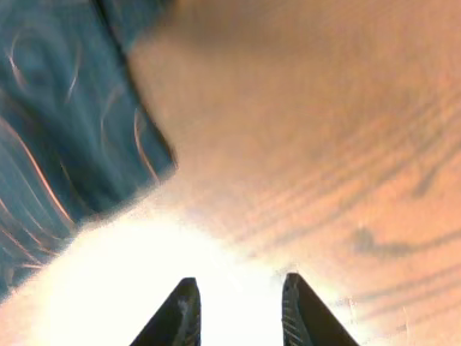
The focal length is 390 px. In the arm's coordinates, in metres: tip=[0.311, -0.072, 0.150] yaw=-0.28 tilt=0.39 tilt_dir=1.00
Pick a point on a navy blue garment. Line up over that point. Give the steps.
Navy blue garment: pixel (11, 145)
Spot straight below the gripper: (211, 205)
Offset right in the image ~ -0.121 m
Offset up in the image ~ 0.039 m
Image right, in the arm's axes = (cos(yaw), sin(yaw)) = (cos(-0.28), sin(-0.28)) = (0.961, -0.276)
Image up, in the arm's axes = (-sin(yaw), cos(yaw)) = (0.276, 0.961)
Move = offset right * image right + offset up * image up = -0.121 * (0.961, -0.276) + 0.039 * (0.276, 0.961) = (-0.106, 0.071) m
Target = tip + move = (0.311, -0.072) + (-0.106, 0.071) = (0.205, -0.001) m
Distance to move = sqrt((-0.106)**2 + 0.071**2) = 0.128 m
Lined up already (within 0.02 m)? 0.128 >= 0.02, so no
